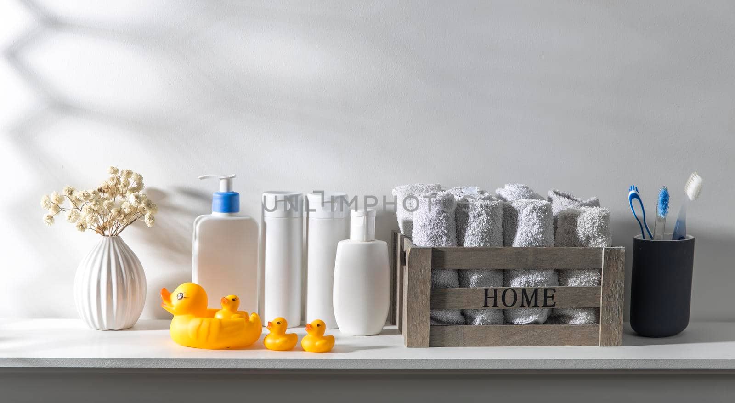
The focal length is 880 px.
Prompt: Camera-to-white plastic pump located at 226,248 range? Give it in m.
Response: 1.009

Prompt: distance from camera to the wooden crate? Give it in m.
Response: 0.951

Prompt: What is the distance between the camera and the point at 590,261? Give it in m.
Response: 0.957

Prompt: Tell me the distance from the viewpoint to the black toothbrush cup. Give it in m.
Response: 0.985

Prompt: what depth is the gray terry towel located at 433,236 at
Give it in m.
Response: 0.951

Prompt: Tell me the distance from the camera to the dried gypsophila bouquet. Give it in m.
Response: 1.007

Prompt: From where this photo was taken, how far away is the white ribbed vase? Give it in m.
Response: 0.995

